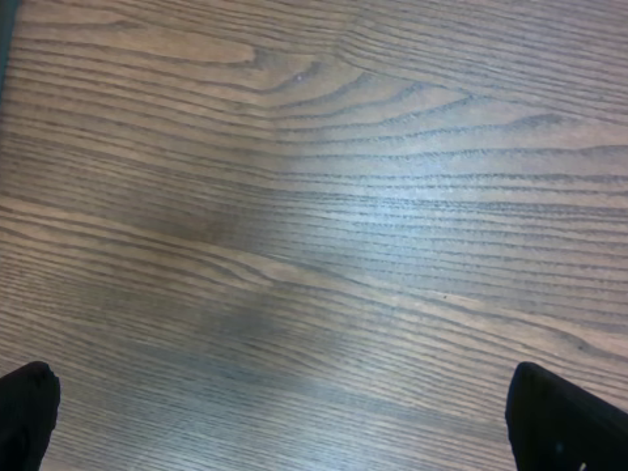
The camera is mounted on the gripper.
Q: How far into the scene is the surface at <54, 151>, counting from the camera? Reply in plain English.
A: The estimated depth of the surface at <54, 151> from the camera is 24.8 cm.
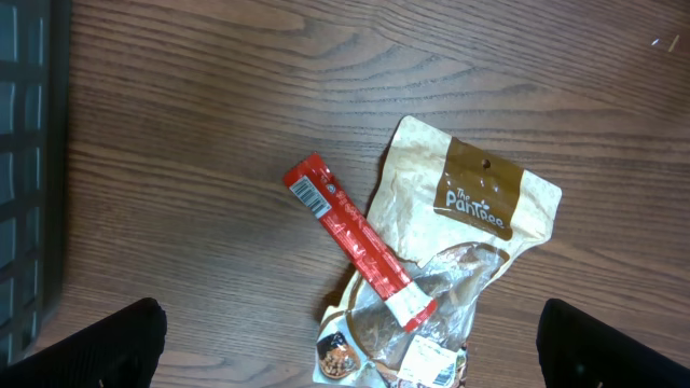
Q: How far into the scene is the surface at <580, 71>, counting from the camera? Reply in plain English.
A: The estimated depth of the surface at <580, 71> from the camera is 27.9 cm.
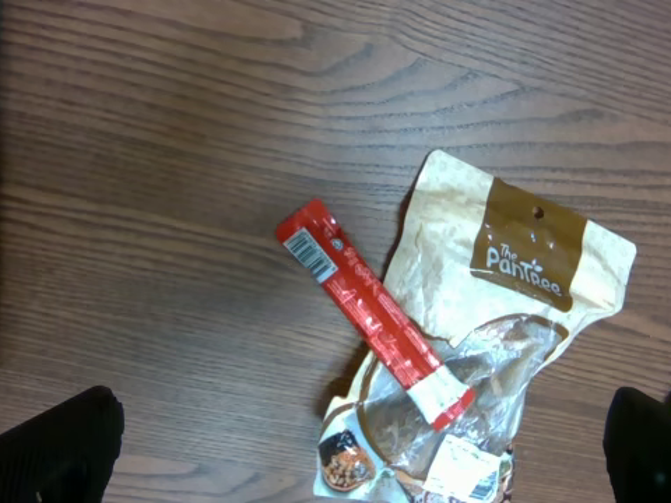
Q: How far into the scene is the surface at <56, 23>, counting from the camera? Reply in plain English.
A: The estimated depth of the surface at <56, 23> from the camera is 24.4 cm.
